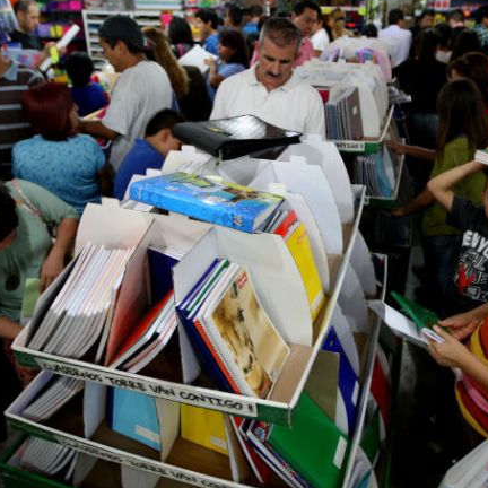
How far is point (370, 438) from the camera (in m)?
1.886
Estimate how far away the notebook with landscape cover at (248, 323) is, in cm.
114.7
